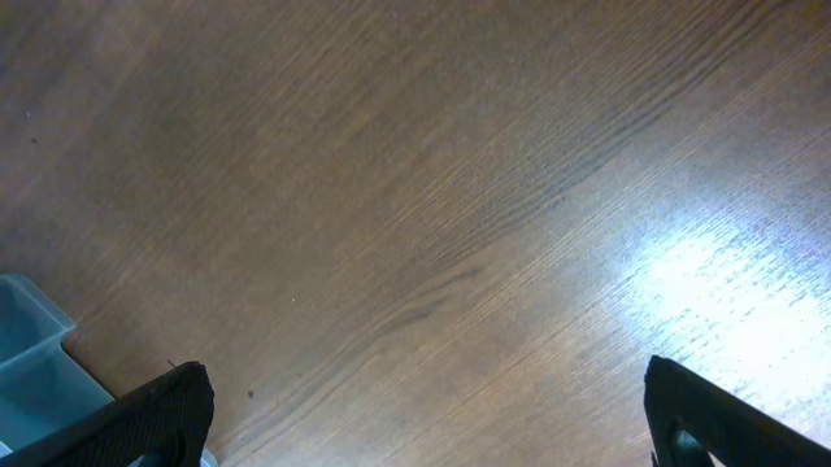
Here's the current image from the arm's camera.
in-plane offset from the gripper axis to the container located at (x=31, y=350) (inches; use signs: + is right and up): (-11.9, -6.0)
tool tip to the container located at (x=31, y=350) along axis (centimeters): 18.8
